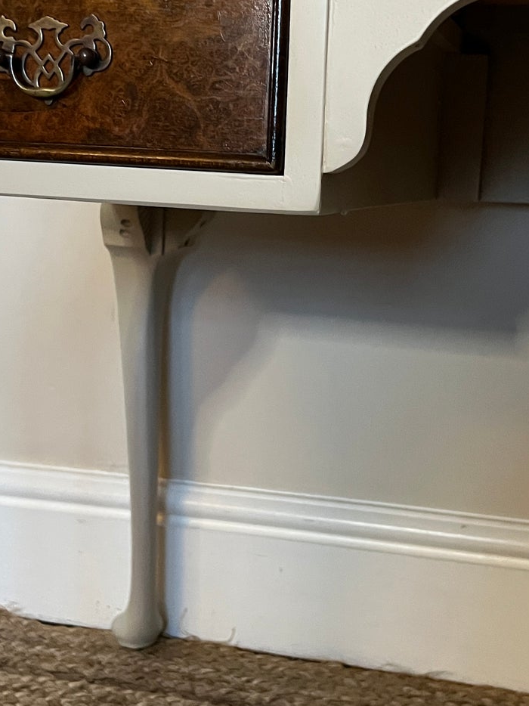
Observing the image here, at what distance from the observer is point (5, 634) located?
1225 millimetres

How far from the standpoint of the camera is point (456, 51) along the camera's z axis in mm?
1041

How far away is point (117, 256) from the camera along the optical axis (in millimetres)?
1086

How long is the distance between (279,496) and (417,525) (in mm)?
152

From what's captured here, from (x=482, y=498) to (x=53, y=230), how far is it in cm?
55

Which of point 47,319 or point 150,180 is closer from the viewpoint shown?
point 150,180

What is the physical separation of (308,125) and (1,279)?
2.34 feet

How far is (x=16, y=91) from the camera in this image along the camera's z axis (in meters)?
0.68

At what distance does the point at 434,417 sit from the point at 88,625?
46 centimetres

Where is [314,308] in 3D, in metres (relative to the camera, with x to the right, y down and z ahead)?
(0.05, -0.05, 1.17)

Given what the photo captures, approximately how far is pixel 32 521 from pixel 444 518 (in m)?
0.47

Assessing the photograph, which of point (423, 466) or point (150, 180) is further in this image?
point (423, 466)

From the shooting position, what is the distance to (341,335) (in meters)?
1.16

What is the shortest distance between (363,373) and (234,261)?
18 cm

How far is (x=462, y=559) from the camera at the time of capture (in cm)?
114

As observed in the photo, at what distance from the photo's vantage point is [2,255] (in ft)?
4.11

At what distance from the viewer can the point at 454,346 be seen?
1.13 meters

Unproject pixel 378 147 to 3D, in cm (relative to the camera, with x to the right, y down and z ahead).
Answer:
(9, -16, 83)

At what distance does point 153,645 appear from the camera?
121 centimetres

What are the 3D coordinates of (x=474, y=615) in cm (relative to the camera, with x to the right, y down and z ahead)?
(22, 27, 114)

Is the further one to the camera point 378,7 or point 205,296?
point 205,296
